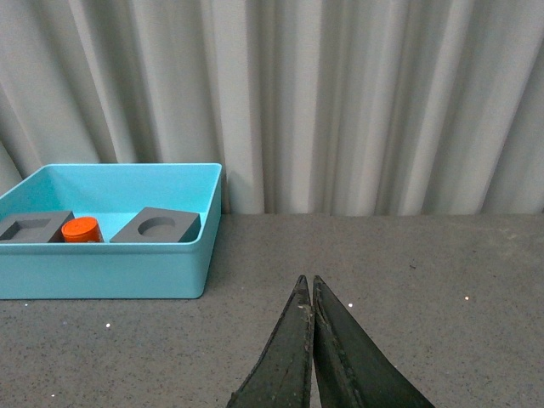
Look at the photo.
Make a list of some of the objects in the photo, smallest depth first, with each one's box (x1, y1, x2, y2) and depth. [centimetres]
1. light blue plastic bin: [0, 163, 221, 299], 41.6 cm
2. orange cylinder: [61, 217, 104, 242], 46.3 cm
3. dark gray block: [110, 207, 201, 243], 49.1 cm
4. dark gray block: [0, 211, 74, 244], 49.1 cm
5. gray curtain: [0, 0, 544, 215], 59.1 cm

